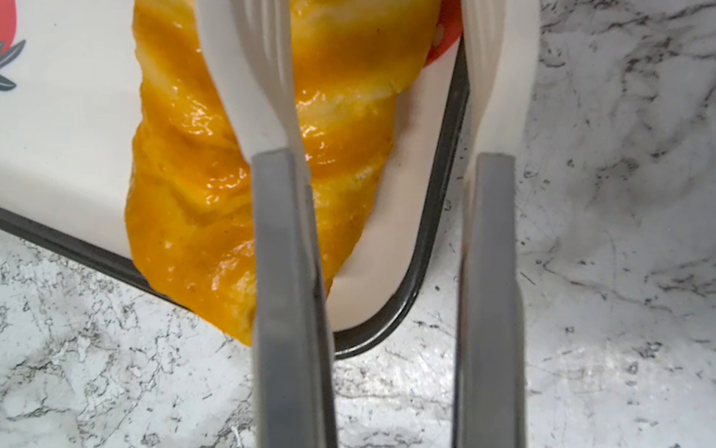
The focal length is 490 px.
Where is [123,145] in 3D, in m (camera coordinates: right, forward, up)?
(-0.097, 0.216, 0.032)

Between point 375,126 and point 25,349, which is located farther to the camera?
point 25,349

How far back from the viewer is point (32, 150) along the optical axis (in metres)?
0.24

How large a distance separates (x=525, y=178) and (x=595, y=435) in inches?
3.23

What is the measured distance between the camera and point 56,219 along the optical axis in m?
0.23

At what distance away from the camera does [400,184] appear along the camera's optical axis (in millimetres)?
156

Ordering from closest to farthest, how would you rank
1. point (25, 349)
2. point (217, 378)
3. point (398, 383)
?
point (398, 383), point (217, 378), point (25, 349)

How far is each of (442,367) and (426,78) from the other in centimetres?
9.4

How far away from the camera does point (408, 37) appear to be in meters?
0.14

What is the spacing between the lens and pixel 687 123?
134mm

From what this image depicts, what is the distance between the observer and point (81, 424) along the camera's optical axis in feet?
0.84

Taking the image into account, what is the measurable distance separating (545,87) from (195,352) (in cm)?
17.2

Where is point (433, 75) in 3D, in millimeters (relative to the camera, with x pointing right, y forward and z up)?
(24, 148, 43)

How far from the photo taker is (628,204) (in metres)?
0.14

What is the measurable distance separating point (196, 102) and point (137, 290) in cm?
10.8

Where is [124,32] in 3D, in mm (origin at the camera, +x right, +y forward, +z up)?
(-94, 208, 74)

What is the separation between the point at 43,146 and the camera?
0.23 m

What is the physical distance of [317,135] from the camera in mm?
143

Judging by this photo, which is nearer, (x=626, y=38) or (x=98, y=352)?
(x=626, y=38)

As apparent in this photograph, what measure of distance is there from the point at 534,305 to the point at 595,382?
3.0cm

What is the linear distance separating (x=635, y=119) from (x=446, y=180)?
0.194ft

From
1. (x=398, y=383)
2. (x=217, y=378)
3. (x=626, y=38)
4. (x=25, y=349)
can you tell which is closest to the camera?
(x=626, y=38)

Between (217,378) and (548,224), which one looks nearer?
(548,224)
